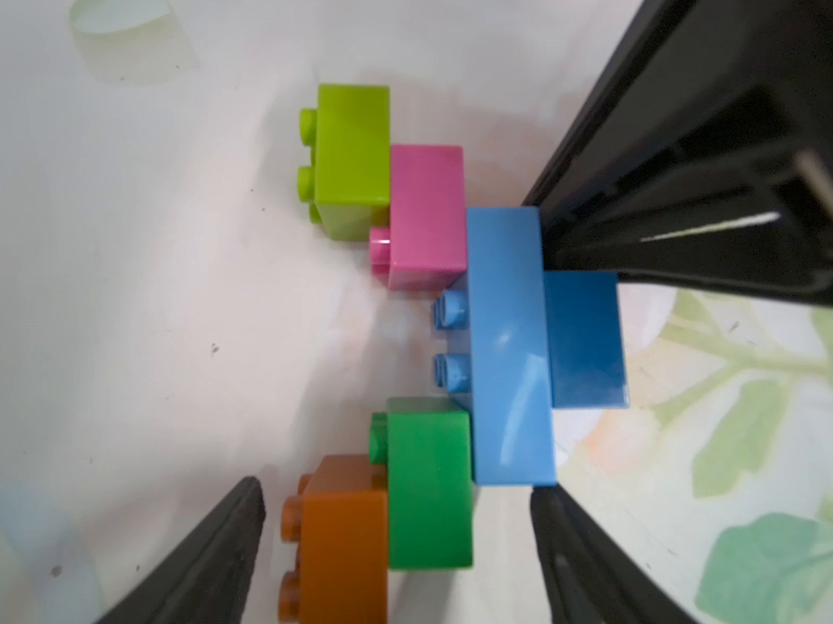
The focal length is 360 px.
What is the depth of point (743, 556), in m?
0.117
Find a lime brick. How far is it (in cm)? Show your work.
Pixel: (351, 154)
Edges: (310, 162), (389, 163)
Size in the image = √((389 − 310)² + (163 − 162)²) = 79 px
Physical size ≈ 2.2 cm
Depth = focal length × physical size / size in the image = 360 × 2.2 / 79 = 10.0 cm
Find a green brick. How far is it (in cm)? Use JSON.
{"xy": [428, 485], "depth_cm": 8.7}
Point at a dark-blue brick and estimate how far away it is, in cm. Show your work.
Pixel: (584, 342)
Edges: (548, 342), (622, 336)
Size in the image = √((622 − 548)² + (342 − 336)²) = 74 px
Physical size ≈ 2.0 cm
Depth = focal length × physical size / size in the image = 360 × 2.0 / 74 = 9.7 cm
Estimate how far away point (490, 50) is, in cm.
13.9
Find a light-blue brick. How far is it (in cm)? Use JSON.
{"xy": [508, 347], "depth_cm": 9.1}
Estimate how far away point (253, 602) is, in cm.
10.9
